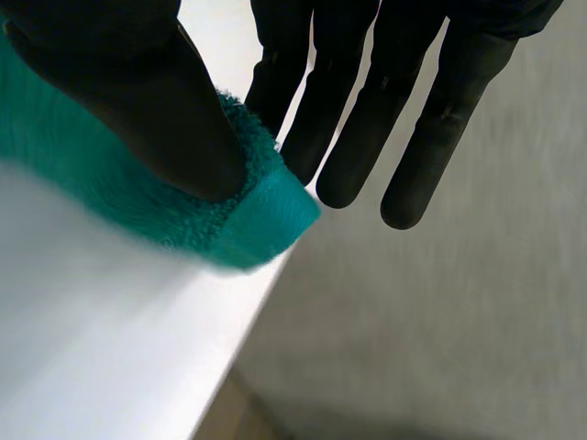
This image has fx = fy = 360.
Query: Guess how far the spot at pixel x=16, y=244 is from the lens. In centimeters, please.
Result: 17.9 centimeters.
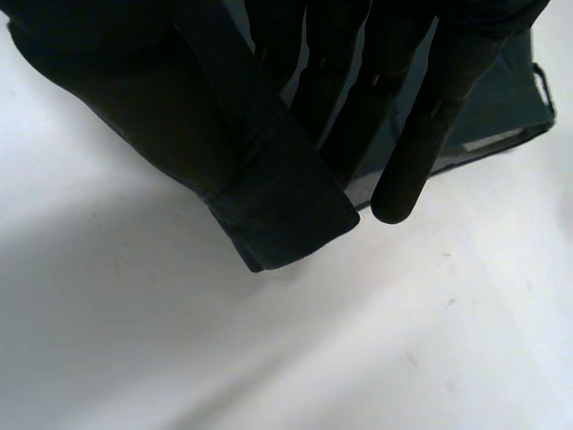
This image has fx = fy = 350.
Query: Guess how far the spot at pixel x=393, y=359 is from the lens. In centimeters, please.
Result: 21.8 centimeters.
